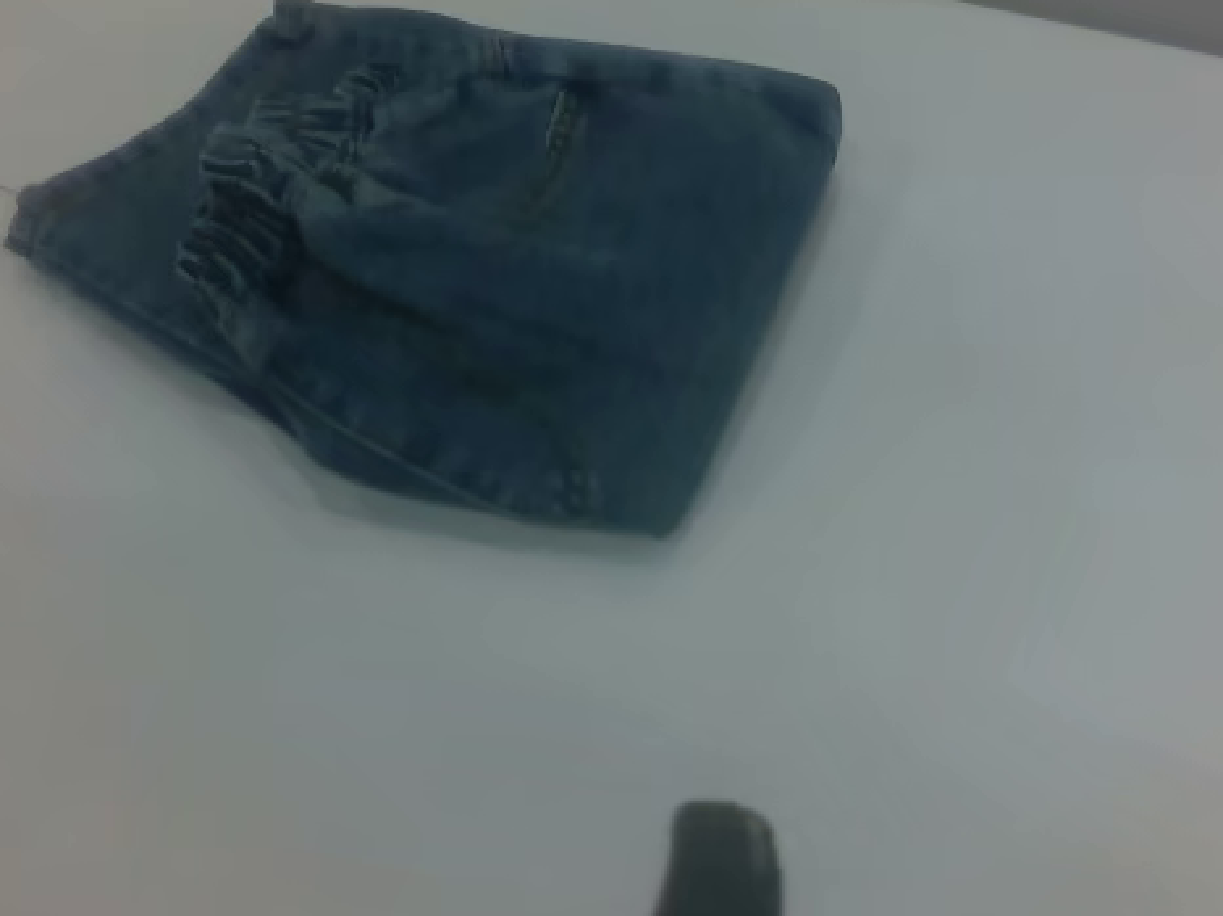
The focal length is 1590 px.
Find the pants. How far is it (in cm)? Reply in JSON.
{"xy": [531, 284], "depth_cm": 58.1}
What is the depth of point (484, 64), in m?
0.65
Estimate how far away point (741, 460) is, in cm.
55.5
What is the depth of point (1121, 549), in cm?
52.9
